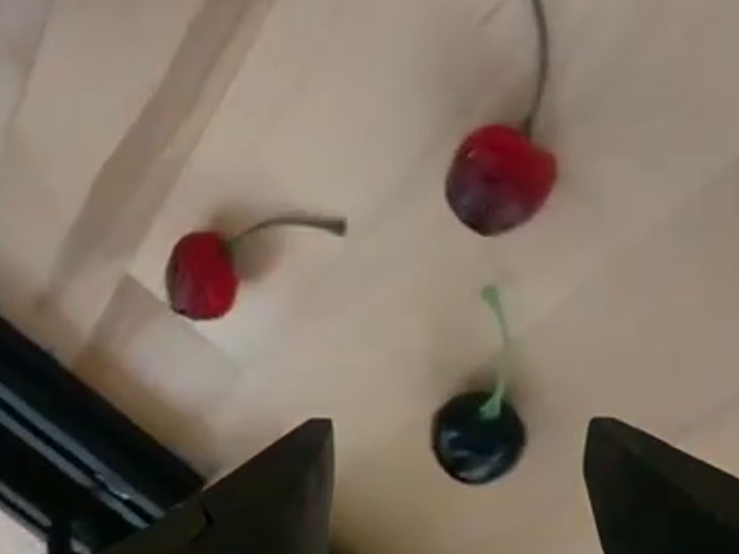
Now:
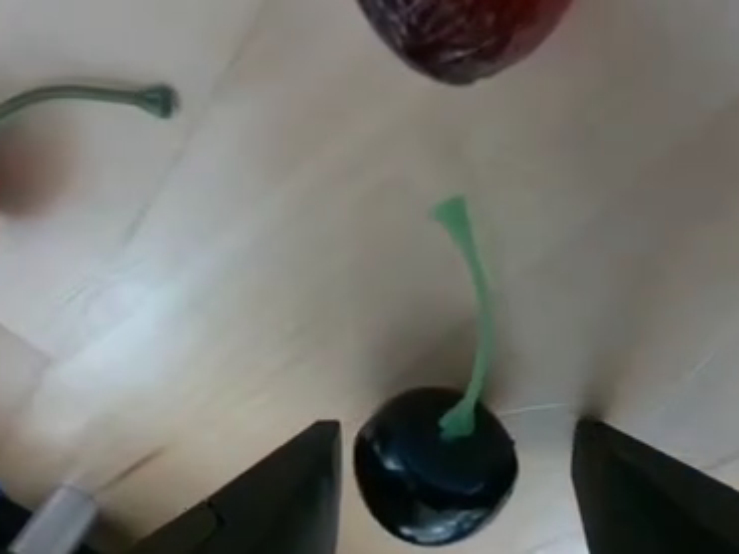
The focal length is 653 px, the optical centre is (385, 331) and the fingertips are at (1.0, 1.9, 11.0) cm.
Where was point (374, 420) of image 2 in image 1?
[437, 412]
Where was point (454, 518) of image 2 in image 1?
[489, 465]
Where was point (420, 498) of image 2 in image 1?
[467, 455]
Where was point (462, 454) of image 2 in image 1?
[491, 428]
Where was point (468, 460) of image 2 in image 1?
[495, 431]
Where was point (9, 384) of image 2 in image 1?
[210, 386]
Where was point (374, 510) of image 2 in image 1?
[439, 463]
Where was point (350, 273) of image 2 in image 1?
[428, 327]
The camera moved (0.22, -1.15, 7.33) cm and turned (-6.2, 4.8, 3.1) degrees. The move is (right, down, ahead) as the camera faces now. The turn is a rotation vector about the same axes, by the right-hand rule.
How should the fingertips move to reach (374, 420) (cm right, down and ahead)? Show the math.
In image 1: (437, 412)
Lens distortion: small
With the camera's turn undone = (437, 412) rotated by (6.2, -4.8, -3.1) degrees = (384, 339)
Parallax in y = 339 − 420 = -81 px
Pixels from centre = 339 − 331 = 8 px
Depth = (focal length × move down − pixels from centre × move ahead) ÷ parallax = (653 × (-1.15) − 8 × 7.33) ÷ (-81) = (-750.95 − 58.64) ÷ (-81) = -809.59 ÷ (-81) = 10.0 cm
Right of the camera = (x − centre x) × depth ÷ focal length = (374 − 385) × 10.0 ÷ 653 = -0.2 cm
Down from the camera = (y − centre y) × depth ÷ focal length = (420 − 331) × 10.0 ÷ 653 = 1.4 cm
From the fingertips = (right, down, depth) − fingertips = (-0.2, 1.4, 10.0) − (1.0, 1.9, 11.0) = (-1.2, -0.5, -1.0) cm
Between the fingers? yes
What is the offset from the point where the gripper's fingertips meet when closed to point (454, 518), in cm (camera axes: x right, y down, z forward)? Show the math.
In image 1: (489, 465)
Lens distortion: small
With the camera's turn undone = (489, 465) rotated by (6.2, -4.8, -3.1) degrees = (437, 388)
Parallax in y = 388 − 518 = -130 px
Pixels from centre = 388 − 331 = 57 px
Depth = (focal length × move down − pixels from centre × move ahead) ÷ parallax = (653 × (-1.15) − 57 × 7.33) ÷ (-130) = (-750.95 − 417.81) ÷ (-130) = -1168.76 ÷ (-130) = 9.0 cm
Right of the camera = (x − centre x) × depth ÷ focal length = (454 − 385) × 9.0 ÷ 653 = 1.0 cm
Down from the camera = (y − centre y) × depth ÷ focal length = (518 − 331) × 9.0 ÷ 653 = 2.6 cm
From the fingertips = (right, down, depth) − fingertips = (1.0, 2.6, 9.0) − (1.0, 1.9, 11.0) = (0.0, 0.7, -2.0) cm
Between the fingers? yes
